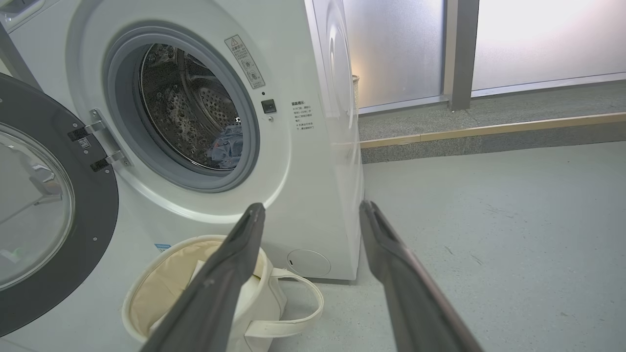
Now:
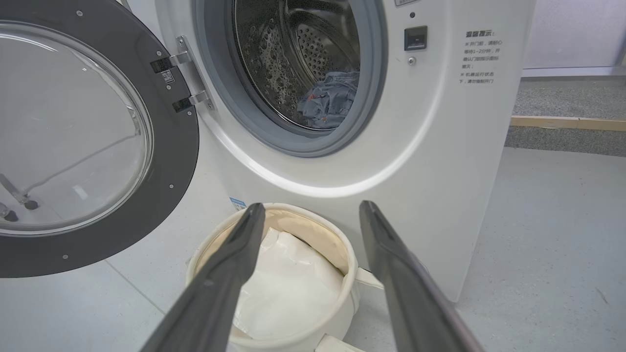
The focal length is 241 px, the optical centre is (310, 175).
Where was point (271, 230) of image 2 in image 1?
[198, 261]
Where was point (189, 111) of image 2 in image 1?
[106, 170]
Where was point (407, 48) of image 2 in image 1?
[265, 112]
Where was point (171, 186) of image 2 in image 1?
[95, 238]
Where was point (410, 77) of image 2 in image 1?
[272, 128]
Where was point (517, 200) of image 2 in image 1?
[390, 198]
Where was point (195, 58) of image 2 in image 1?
[109, 125]
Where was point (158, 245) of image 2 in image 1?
[77, 313]
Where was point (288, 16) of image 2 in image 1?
[190, 82]
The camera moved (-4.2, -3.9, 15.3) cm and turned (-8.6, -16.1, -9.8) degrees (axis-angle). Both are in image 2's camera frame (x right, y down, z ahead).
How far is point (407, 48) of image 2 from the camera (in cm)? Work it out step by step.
Same point in image 1: (265, 112)
Lens distortion: small
With the camera's turn undone = (265, 112) rotated by (8.6, 16.1, 9.8) degrees = (348, 71)
Parallax in x = 348 - 407 = -59 px
Pixels from centre = 348 - 310 = 38 px
Depth = (focal length * move right - pixels from centre * move ahead) / parallax = (241 * (-4.2) - 38 * 15.3) / (-59) = (-1012.2 - 581.4) / (-59) = -1593.6 / (-59) = 27.0 cm
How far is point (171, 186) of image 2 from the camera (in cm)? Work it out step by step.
Same point in image 1: (95, 238)
Lens distortion: too large to triangulate
Depth by eye ≈ 50.4 cm
